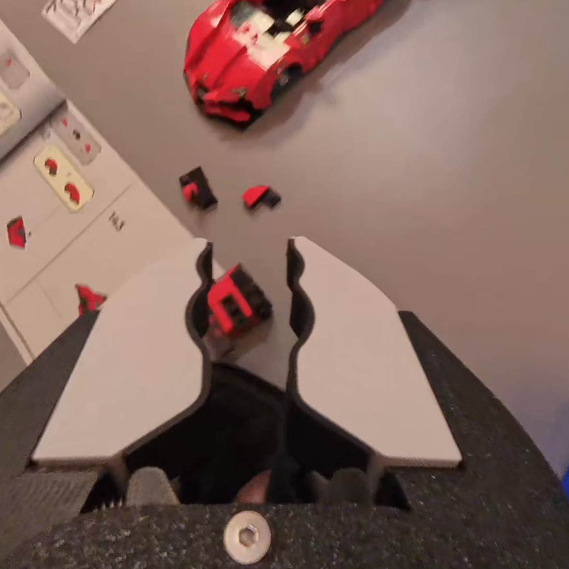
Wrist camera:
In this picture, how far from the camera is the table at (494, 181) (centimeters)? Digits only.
20.2
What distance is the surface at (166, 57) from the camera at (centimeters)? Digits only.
25.7
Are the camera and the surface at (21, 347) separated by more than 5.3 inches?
yep
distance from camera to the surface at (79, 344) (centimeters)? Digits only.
8.1
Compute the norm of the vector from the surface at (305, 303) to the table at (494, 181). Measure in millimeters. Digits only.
155
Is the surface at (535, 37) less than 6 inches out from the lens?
nope
